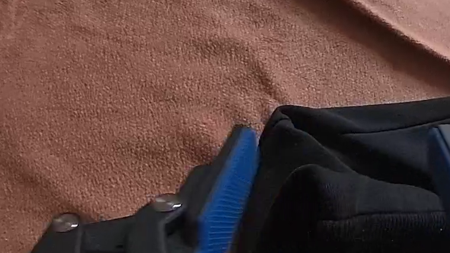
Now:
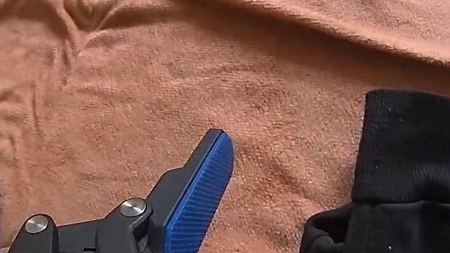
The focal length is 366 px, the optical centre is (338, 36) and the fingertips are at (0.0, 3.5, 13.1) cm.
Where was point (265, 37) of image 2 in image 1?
out of view
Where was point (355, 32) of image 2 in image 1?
out of view
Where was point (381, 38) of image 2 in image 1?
[368, 6]
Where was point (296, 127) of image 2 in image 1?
[282, 46]
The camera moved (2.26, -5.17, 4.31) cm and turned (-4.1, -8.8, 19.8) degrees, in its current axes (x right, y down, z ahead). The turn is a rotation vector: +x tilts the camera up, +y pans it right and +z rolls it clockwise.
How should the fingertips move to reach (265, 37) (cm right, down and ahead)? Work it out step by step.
In image 1: out of view, so can't triangulate
Estimated depth ≈ 21.6 cm
Right of the camera = (x - centre x) * depth / focal length = (265 - 338) * 21.6 / 366 = -4.3 cm
Down from the camera = (y - centre y) * depth / focal length = (37 - 36) * 21.6 / 366 = 0.1 cm
From the fingertips = (right, down, depth) - fingertips = (-4.3, 0.1, 21.6) - (0.0, 3.5, 13.1) = (-4.3, -3.4, 8.5) cm
Between the fingers? no
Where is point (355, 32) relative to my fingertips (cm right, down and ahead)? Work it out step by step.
In image 1: out of view, so can't triangulate
Estimated depth ≈ 20.7 cm
Right of the camera = (x - centre x) * depth / focal length = (355 - 338) * 20.7 / 366 = 1.0 cm
Down from the camera = (y - centre y) * depth / focal length = (32 - 36) * 20.7 / 366 = -0.2 cm
From the fingertips = (right, down, depth) - fingertips = (1.0, -0.2, 20.7) - (0.0, 3.5, 13.1) = (1.0, -3.7, 7.6) cm
Between the fingers? no
